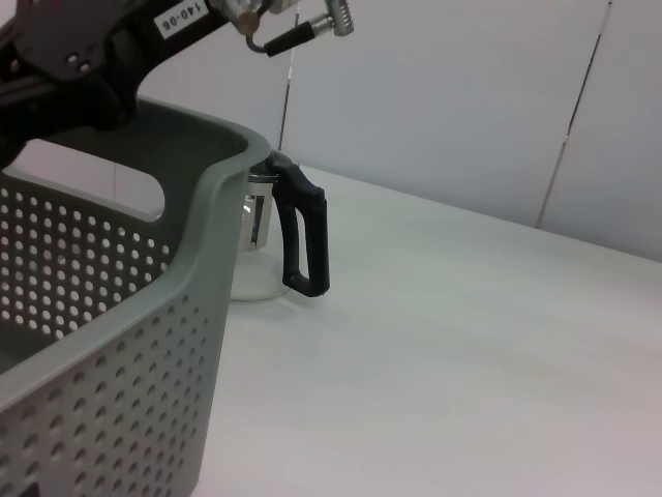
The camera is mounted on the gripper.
Query: Can you tell if the spot at pixel (213, 153) is closer to the camera than the spot at pixel (614, 164)? (yes/no)
Result: yes
Query: depth from camera for the spot at pixel (652, 51)
Result: approximately 74.2 centimeters
Query: The spot at pixel (186, 307) closer than 20 centimeters to the lens? (yes/no)
Result: no
Query: From the spot at pixel (608, 207), how far is the spot at pixel (614, 164)?
Result: approximately 5.7 centimeters
Query: how much deeper in the frame is the spot at pixel (608, 207) than the spot at pixel (234, 319)
Result: approximately 31.5 centimeters
Query: Roughly how far is the spot at pixel (629, 282) from the spot at pixel (234, 319) in the actual scene?
Result: approximately 46.9 centimeters
Query: Find the distance between the spot at pixel (629, 282) and the camera.
Result: approximately 71.9 centimeters
